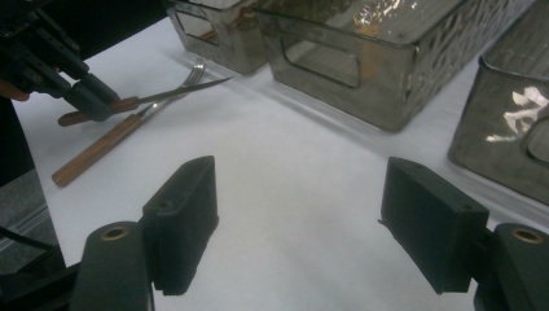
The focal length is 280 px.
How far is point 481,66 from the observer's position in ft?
0.460

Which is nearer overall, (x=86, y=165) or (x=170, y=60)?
(x=86, y=165)

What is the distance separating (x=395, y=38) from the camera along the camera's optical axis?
301 mm

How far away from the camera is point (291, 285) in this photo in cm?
16.8

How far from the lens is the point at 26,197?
110.0 cm

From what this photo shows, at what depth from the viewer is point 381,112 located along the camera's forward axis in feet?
0.700

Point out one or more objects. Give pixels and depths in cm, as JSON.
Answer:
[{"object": "fork", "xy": [97, 149], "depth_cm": 27.9}, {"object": "knife", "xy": [175, 91], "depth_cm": 31.3}]

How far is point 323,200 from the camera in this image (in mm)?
199

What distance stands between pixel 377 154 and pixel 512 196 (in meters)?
0.084

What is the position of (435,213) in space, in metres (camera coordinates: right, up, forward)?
(0.043, -0.015, 0.074)

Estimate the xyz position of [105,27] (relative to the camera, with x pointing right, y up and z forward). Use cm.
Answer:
(-34.0, 26.0, 56.4)

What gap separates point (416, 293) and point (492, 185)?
88 mm

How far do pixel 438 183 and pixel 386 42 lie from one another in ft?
0.405

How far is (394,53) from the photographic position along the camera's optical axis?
0.566 feet

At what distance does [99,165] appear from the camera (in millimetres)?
277

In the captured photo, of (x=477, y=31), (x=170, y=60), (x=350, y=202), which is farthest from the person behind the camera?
(x=170, y=60)

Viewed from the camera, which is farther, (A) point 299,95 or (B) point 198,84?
(B) point 198,84
